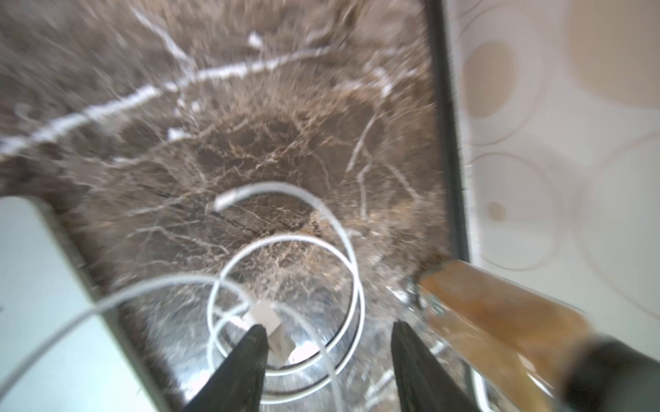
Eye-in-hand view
In the gripper's forward direction, the gap from the tips to the amber bottle at pixel (499, 313) measures 21 millimeters.
The TCP must translate sideways to align with the amber bottle at pixel (499, 313), by 87 millimeters to the right.
